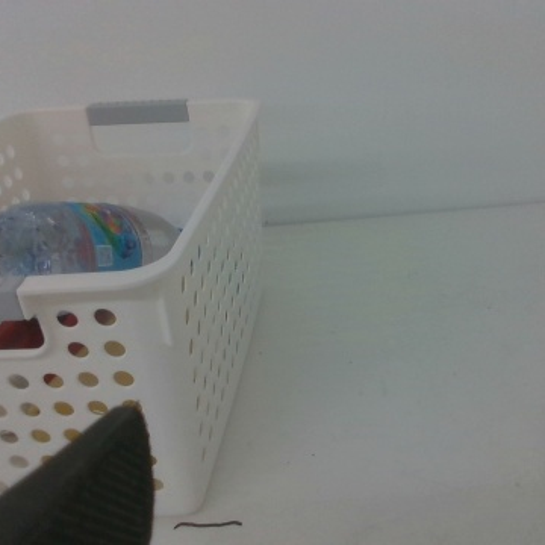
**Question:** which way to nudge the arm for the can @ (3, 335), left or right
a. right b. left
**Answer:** b

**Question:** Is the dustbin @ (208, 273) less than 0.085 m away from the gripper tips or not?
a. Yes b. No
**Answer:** b

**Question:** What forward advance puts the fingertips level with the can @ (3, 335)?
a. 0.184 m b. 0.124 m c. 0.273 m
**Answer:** a

